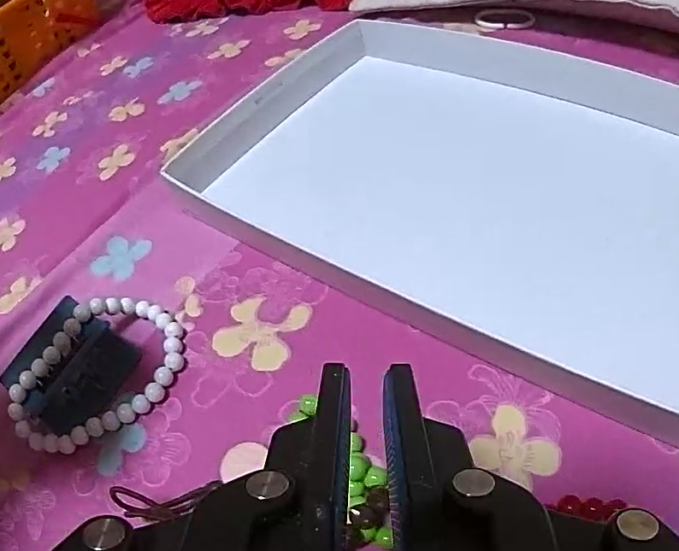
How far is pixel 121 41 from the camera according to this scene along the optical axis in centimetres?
57.0

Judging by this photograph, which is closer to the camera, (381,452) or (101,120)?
(381,452)

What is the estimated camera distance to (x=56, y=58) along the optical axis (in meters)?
0.555

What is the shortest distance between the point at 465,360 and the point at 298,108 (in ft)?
0.763

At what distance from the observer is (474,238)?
0.860 feet

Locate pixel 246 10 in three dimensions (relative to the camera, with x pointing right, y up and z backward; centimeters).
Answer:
(-10.6, 29.5, -53.0)

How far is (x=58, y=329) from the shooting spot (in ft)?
0.801

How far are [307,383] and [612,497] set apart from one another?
0.454 ft

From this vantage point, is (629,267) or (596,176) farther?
(596,176)

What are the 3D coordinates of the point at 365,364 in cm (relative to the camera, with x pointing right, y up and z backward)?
(1.1, -3.9, -23.1)

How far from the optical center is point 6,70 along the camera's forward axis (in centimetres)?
51.2

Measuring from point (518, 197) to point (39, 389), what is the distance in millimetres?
271

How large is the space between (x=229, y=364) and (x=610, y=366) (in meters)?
0.173

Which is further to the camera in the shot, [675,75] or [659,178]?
[675,75]

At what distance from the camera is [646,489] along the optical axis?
0.546ft

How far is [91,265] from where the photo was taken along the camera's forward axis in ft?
1.008

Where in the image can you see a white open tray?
[521, 223]

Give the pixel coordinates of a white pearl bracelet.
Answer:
[102, 368]

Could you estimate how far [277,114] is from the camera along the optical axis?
0.358 meters
